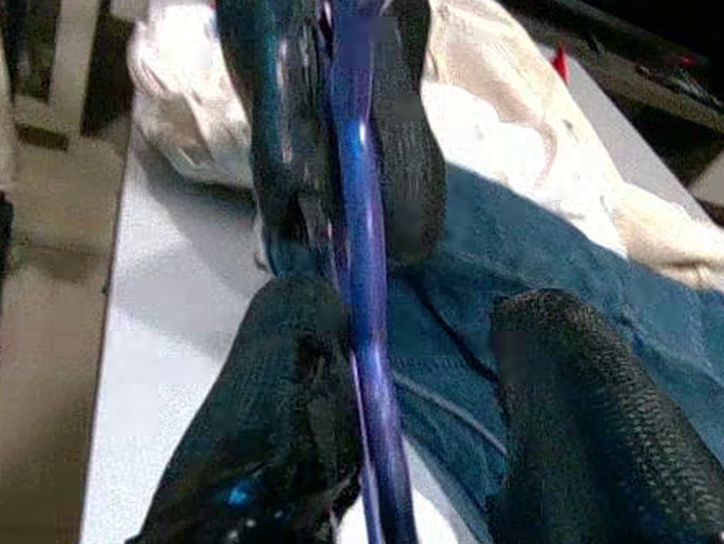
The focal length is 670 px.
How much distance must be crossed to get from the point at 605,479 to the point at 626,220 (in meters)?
0.578

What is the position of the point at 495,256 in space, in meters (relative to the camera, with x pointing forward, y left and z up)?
(0.356, -0.071, 0.008)

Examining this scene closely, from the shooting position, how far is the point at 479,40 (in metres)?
0.543

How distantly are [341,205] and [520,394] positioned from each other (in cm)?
3.8

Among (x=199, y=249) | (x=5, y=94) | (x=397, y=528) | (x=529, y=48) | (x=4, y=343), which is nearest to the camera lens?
(x=397, y=528)

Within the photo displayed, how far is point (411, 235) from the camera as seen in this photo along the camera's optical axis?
107mm

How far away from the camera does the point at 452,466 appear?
0.338 m

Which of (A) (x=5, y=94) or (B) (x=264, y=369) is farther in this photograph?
(A) (x=5, y=94)

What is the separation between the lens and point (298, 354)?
0.075 meters

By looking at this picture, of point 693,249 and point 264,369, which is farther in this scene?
point 693,249

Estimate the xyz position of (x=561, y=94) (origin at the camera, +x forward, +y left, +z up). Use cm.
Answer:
(58.9, -17.8, 15.9)

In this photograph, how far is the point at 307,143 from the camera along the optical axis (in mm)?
98

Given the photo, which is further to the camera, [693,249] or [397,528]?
[693,249]

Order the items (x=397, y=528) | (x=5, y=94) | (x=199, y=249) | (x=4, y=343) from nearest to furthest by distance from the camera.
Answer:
(x=397, y=528) → (x=199, y=249) → (x=5, y=94) → (x=4, y=343)

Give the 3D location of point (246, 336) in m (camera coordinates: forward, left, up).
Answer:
(0.080, 0.014, -0.008)

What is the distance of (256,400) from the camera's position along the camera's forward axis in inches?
2.67

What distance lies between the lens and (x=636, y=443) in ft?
0.206

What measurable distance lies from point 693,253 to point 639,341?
0.920 ft

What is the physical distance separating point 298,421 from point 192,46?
1.492ft

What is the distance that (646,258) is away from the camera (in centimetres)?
59.2

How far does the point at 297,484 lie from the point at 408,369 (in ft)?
1.036

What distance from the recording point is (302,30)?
0.106 metres
